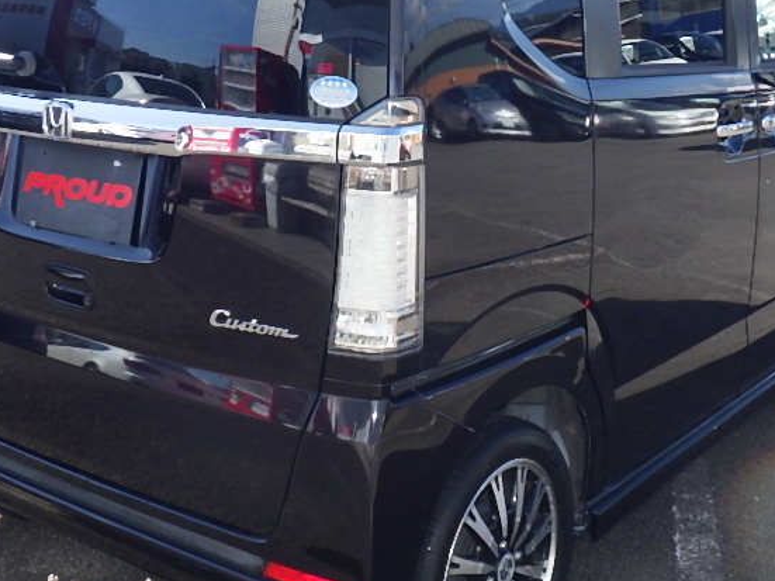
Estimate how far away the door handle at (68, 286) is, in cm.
213.4
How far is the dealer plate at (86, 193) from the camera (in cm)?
209.9
